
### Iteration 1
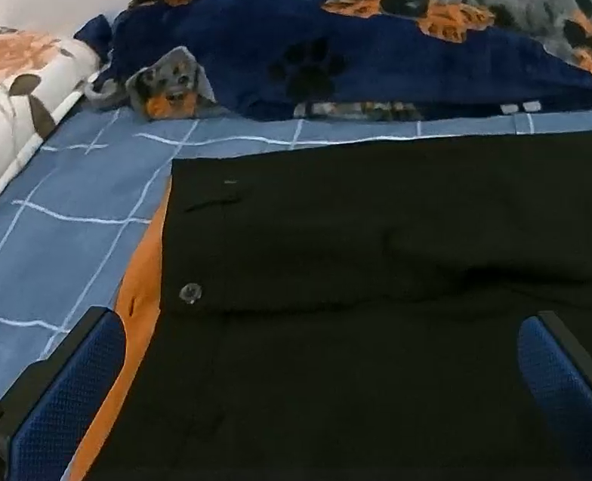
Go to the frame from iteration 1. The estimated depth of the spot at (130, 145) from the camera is 49.2 centimeters.
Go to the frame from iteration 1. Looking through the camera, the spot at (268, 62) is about 46.6 centimeters away.

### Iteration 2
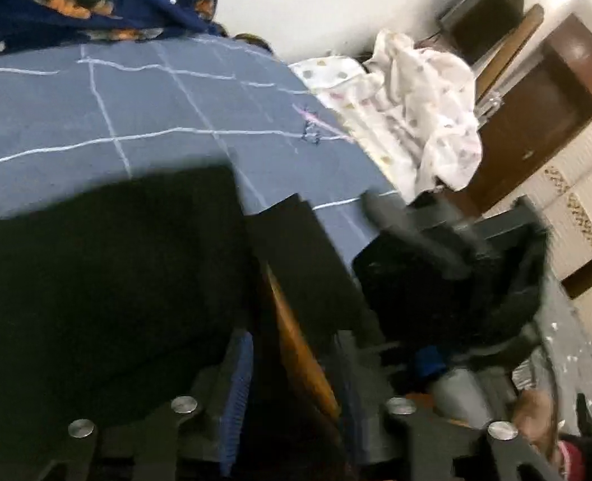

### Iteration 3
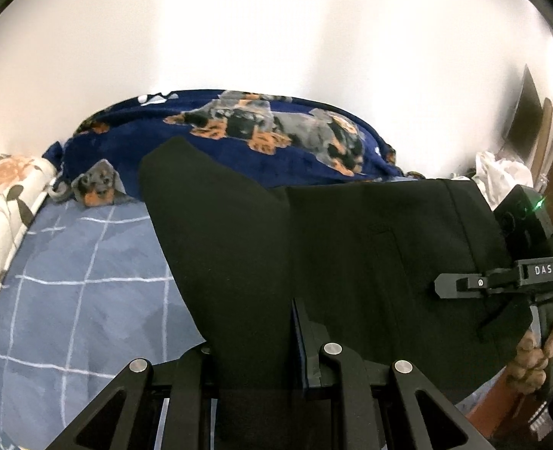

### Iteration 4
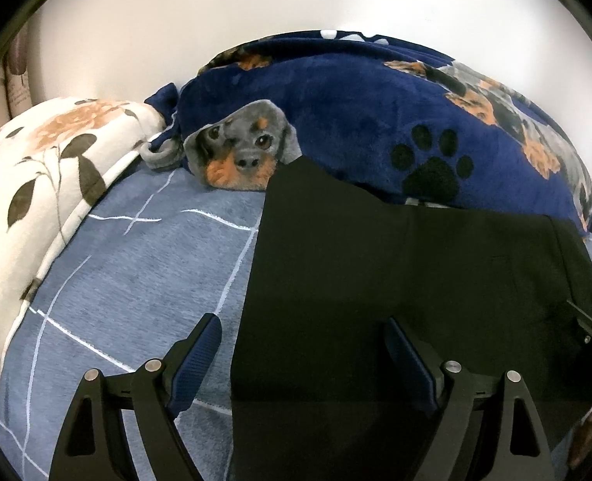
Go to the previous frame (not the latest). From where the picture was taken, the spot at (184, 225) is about 11.2 centimeters away.
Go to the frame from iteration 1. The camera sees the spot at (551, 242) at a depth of 30.9 centimeters.
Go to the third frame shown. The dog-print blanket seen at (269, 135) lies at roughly 42.2 centimeters from the camera.
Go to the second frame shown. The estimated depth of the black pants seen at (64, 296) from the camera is 16.9 centimeters.
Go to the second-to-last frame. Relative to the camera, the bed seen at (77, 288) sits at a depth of 21.9 centimeters.
